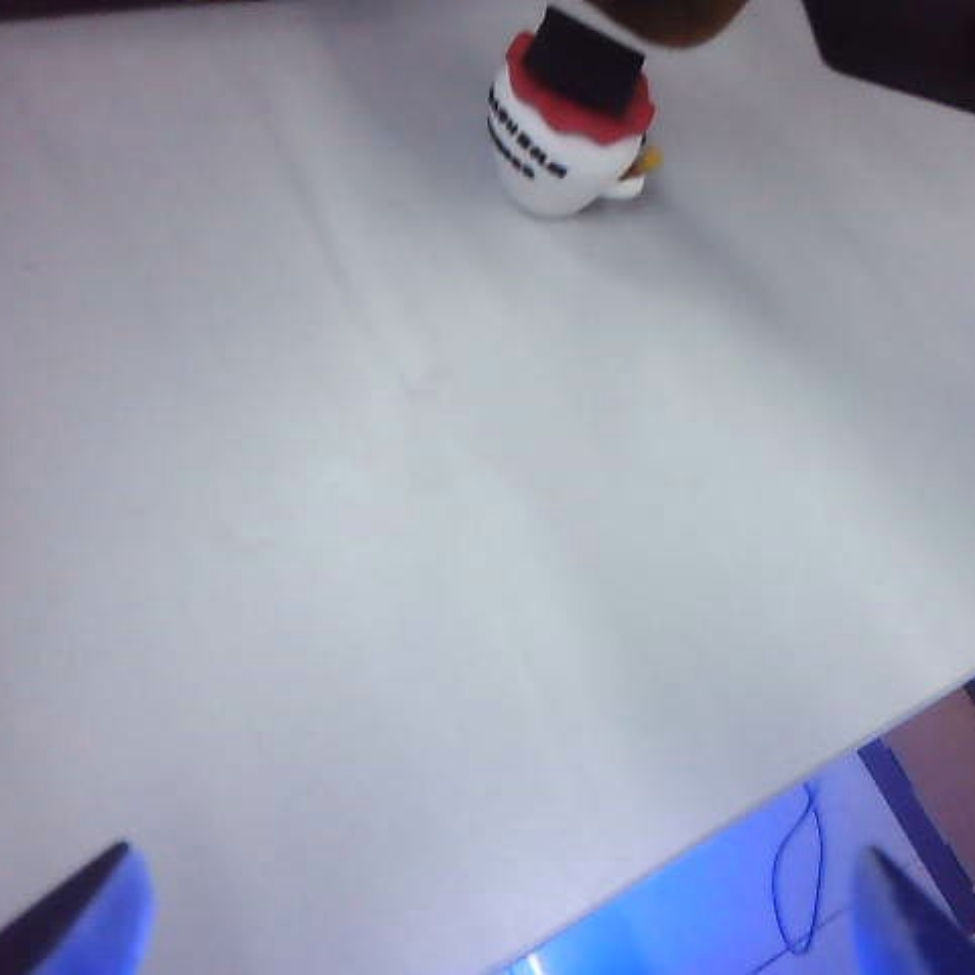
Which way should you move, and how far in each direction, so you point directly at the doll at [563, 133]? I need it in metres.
0.00 m right and 0.04 m up.

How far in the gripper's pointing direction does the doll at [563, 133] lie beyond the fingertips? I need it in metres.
0.24 m.

